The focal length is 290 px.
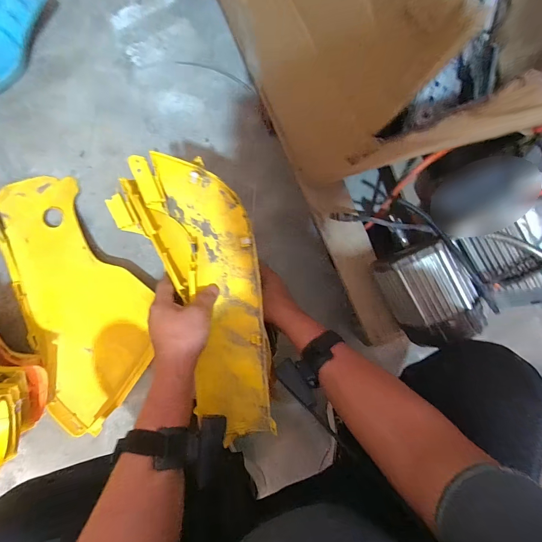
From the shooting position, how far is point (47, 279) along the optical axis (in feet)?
1.987

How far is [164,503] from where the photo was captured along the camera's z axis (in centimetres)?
26.7

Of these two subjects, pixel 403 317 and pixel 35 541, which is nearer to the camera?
pixel 35 541

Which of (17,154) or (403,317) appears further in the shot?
(17,154)

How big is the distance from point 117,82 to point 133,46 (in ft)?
0.248

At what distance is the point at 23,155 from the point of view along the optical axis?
1.923ft

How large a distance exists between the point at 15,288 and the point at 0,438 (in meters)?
0.274

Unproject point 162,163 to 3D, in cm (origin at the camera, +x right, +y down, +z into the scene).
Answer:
(-14.2, -14.1, 38.0)

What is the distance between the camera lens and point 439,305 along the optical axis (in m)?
0.448

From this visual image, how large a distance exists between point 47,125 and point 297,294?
2.058 ft

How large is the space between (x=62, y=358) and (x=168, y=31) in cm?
71.5

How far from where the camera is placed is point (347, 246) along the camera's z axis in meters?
0.541

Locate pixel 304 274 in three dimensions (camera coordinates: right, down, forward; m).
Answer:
(0.076, 0.009, 0.660)

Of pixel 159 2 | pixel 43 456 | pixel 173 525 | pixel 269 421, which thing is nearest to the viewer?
pixel 173 525

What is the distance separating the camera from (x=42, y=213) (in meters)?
0.589

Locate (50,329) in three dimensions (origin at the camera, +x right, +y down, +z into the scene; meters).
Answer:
(-0.471, 0.124, 0.621)

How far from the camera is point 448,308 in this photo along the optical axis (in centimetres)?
44.5

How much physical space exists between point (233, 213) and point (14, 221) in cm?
49.8

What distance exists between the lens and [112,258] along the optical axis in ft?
2.031

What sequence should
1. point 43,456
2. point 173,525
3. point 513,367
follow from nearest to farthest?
1. point 173,525
2. point 513,367
3. point 43,456

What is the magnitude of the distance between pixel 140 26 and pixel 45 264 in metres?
0.515

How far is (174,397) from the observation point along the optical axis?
31.2 centimetres
